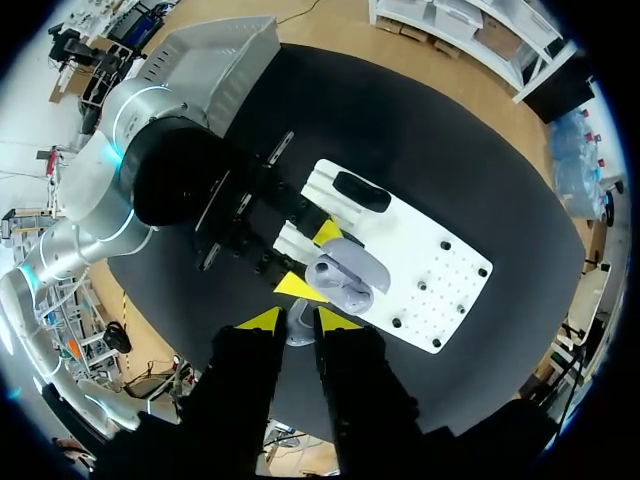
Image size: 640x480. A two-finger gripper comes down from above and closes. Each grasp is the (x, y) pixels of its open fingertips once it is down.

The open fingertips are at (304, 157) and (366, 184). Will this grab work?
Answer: No

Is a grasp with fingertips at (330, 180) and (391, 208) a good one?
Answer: Yes

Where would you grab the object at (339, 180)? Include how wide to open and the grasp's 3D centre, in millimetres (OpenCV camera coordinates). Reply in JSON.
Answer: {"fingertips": [[328, 176], [393, 210]], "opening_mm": 90, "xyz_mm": [65, -48, 245]}

